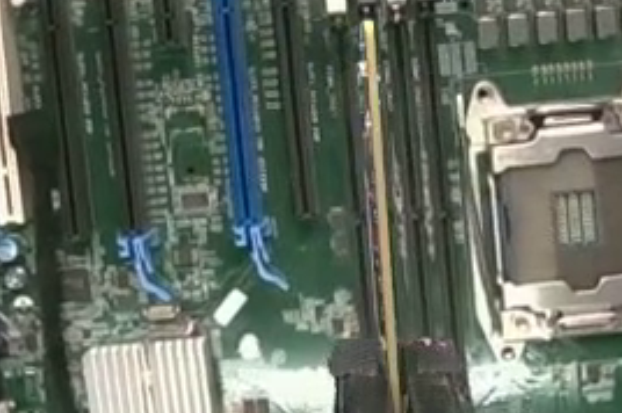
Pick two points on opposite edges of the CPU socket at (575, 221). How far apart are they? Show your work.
Actual size ≈ 8.4 cm
Endpoints: (565, 103), (585, 334)
Size in the image = sqrt((585 - 565)^2 + (334 - 103)^2) = 232 px
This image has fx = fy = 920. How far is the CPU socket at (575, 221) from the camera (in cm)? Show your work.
Depth = focal length * actual size / size in the image = 920 * 8.4 / 232 = 33.3 cm
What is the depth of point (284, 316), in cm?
33.2
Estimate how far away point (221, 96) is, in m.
0.32
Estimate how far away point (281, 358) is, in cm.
33.3
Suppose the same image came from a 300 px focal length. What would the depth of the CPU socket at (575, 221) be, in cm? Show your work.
Depth = focal length * actual size / size in the image = 300 * 8.4 / 232 = 10.9 cm
